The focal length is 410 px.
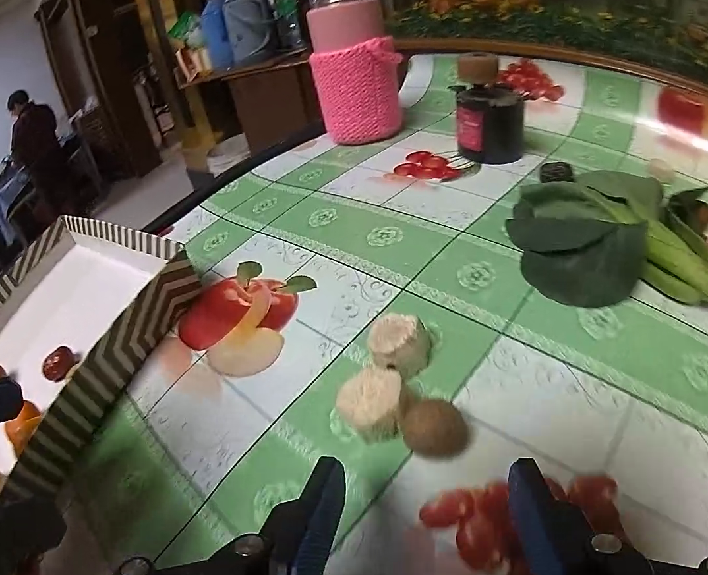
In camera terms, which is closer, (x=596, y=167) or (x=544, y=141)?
(x=596, y=167)

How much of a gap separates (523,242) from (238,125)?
81.35 inches

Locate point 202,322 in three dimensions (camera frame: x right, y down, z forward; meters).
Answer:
(-0.092, 0.018, 0.232)

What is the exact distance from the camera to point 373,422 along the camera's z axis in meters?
0.140

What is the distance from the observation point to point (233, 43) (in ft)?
4.288

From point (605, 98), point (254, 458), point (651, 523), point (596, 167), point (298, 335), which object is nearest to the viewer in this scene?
point (651, 523)

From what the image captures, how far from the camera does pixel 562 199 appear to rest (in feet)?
0.706

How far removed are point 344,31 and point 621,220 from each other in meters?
0.280

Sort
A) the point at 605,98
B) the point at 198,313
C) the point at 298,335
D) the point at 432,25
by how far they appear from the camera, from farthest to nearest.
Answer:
the point at 432,25 > the point at 605,98 > the point at 198,313 > the point at 298,335

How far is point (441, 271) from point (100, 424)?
8.45 inches

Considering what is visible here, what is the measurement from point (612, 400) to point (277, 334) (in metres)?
0.164

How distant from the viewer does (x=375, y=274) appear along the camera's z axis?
0.747 feet

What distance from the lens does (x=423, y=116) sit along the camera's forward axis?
42.6 centimetres

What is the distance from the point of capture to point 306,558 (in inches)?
2.89

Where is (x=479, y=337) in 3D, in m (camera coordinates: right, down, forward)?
(0.057, 0.022, 0.178)

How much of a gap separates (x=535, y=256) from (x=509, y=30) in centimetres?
106.3

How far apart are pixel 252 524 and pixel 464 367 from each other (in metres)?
0.111

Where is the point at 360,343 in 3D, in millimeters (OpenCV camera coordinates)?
(3, 27, 192)

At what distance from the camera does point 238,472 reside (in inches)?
6.06

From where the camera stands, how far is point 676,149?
0.907ft

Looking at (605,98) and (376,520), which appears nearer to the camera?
(376,520)

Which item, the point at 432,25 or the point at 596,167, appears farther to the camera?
the point at 432,25

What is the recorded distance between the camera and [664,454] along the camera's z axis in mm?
113
